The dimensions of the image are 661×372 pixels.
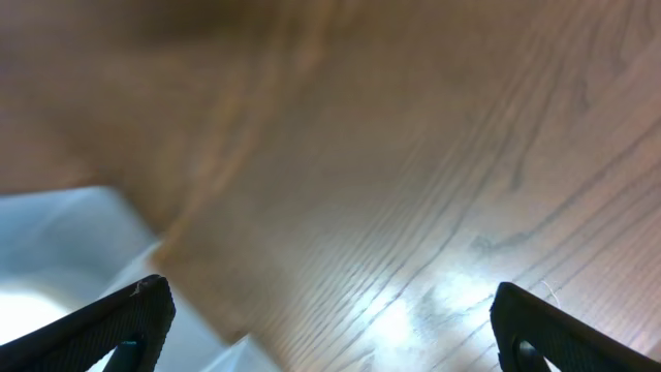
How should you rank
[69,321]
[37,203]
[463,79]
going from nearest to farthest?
1. [69,321]
2. [463,79]
3. [37,203]

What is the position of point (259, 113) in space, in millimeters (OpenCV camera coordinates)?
(-50, -53, 249)

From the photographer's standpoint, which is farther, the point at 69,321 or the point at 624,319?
the point at 624,319

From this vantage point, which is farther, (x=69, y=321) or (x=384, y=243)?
(x=384, y=243)

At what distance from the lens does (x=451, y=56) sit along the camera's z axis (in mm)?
239

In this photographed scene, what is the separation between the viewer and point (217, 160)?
25.5 cm

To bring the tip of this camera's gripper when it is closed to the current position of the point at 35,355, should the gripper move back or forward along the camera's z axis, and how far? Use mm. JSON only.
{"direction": "back", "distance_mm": 40}

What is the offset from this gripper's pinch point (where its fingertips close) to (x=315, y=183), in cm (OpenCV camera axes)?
(-0.9, -3.6, 16.2)

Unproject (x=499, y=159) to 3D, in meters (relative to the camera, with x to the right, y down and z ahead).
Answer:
(0.130, -0.019, 0.252)

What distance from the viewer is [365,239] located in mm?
264

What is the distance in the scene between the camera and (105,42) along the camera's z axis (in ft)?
0.793

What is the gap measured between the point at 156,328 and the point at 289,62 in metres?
0.199

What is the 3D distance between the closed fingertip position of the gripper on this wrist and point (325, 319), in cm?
19.7

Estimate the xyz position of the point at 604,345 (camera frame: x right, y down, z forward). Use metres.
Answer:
(0.051, 0.030, 0.061)

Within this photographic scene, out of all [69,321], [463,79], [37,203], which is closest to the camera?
[69,321]

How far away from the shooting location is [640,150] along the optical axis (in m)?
0.249

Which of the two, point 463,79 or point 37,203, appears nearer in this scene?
point 463,79

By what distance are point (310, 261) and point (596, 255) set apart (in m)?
0.228

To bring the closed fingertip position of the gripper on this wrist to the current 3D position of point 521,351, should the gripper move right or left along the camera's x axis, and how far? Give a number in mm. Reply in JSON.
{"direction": "right", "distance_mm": 48}

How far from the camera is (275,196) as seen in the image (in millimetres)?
259

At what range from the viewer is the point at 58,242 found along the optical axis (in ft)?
0.875

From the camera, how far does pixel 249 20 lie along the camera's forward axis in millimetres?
237

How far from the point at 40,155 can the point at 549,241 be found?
40.3 cm

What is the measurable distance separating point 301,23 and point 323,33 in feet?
0.058

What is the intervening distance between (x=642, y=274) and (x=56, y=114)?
0.475m

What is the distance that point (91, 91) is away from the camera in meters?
0.248

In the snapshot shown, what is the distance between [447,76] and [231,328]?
0.858 ft
